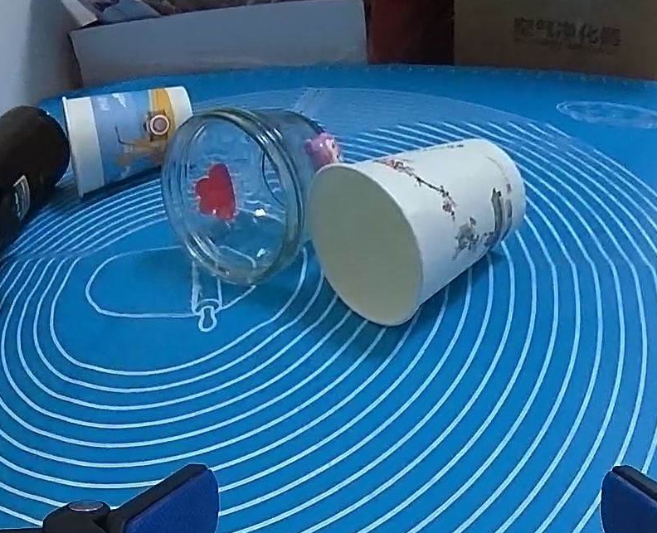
For this image, determine the depth of pixel (479, 465). Measure in mm.
Answer: ~195 mm
How much more distant than pixel (209, 302) is pixel (30, 99)? Measure in mm.
Answer: ~347 mm
For pixel (533, 52) and pixel (546, 222), which is farther from the camera?
Answer: pixel (533, 52)
Distance, pixel (307, 198) to pixel (209, 302)? Measure in mm.
Answer: ~71 mm
Give me the range from the camera to pixel (307, 198). Measure in mm.
Answer: ~263 mm
I'd like the distance from the camera to pixel (211, 0). Measure in mm.
Answer: ~609 mm
